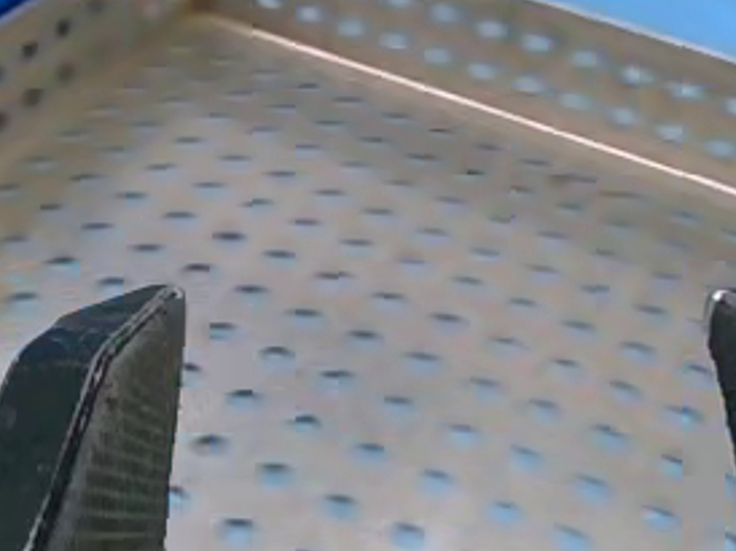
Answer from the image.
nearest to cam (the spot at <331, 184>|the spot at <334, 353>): the spot at <334, 353>
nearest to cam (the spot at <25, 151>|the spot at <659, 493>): the spot at <659, 493>
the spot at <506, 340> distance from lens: 24 centimetres
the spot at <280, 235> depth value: 26 centimetres
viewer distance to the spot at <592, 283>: 26 centimetres
